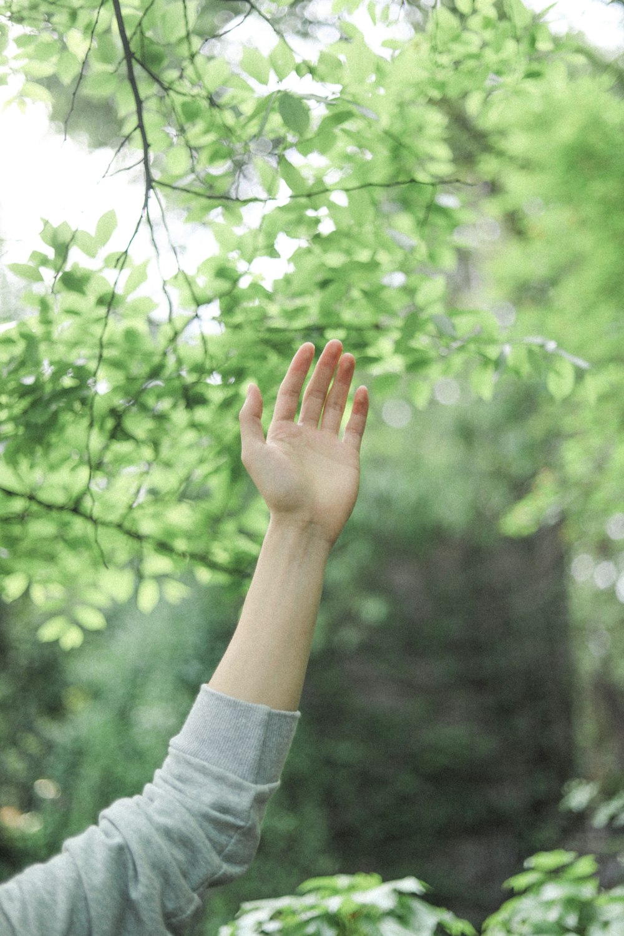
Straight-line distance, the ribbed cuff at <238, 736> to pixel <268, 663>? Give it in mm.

Best guess: 71 mm.

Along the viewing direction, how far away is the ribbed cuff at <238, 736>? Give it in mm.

It's 847 mm away.

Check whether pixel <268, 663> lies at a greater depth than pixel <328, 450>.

No.

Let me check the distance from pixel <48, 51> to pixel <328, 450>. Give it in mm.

Looks like 673 mm.

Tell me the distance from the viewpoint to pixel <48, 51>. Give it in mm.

About 1248 mm.

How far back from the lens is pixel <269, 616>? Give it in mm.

892 mm from the camera.

